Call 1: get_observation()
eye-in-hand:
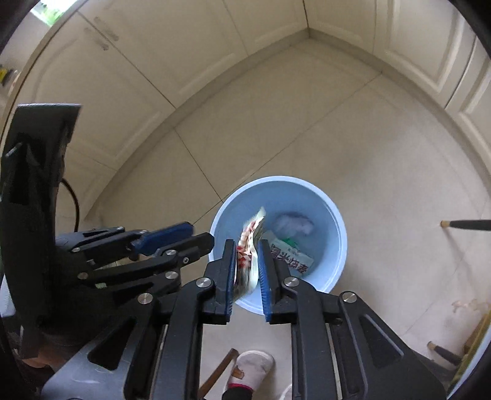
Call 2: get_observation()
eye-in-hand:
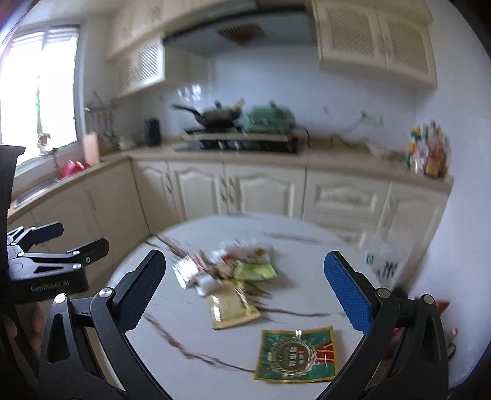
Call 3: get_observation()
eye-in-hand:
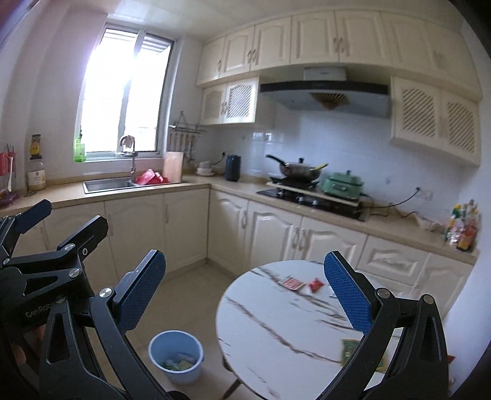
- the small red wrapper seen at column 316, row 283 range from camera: 0.515 metres
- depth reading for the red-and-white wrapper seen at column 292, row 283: 0.521 metres
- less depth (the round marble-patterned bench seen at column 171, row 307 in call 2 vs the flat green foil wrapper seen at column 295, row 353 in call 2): the flat green foil wrapper
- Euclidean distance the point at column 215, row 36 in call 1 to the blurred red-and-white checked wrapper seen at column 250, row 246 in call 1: 0.786 metres
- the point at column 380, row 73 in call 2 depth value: 0.743 metres
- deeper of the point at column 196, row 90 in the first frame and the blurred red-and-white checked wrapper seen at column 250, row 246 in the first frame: the point at column 196, row 90 in the first frame
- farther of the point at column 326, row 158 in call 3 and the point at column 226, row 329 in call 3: the point at column 326, row 158 in call 3
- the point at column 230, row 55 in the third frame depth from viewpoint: 1.414 metres
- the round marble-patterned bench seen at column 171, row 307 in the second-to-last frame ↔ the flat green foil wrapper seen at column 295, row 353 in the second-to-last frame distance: 0.219 metres
